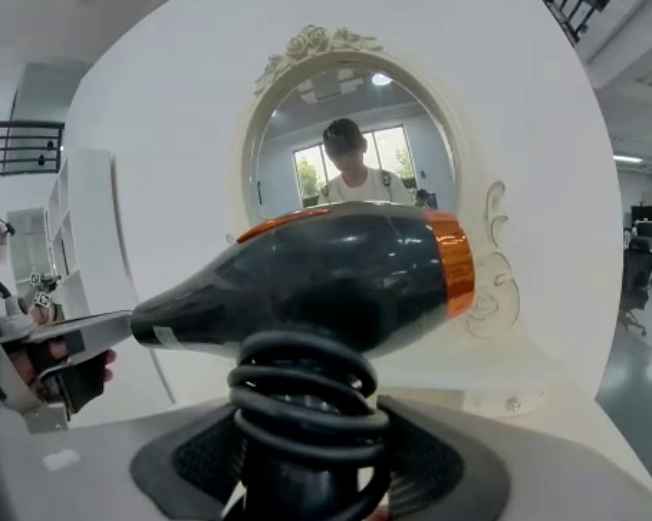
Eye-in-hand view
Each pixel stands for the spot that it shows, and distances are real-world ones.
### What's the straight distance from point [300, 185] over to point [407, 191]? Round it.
23 cm

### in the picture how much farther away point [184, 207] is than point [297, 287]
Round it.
50 cm

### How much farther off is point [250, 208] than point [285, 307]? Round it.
41 cm

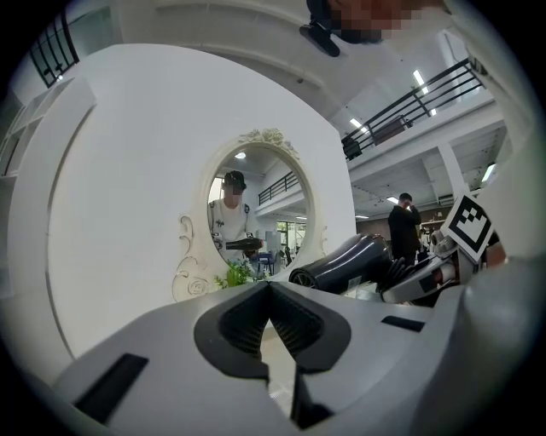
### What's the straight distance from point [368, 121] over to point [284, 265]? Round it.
371 cm

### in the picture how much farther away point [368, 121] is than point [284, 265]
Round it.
164 cm

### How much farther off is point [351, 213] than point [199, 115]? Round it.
36 cm

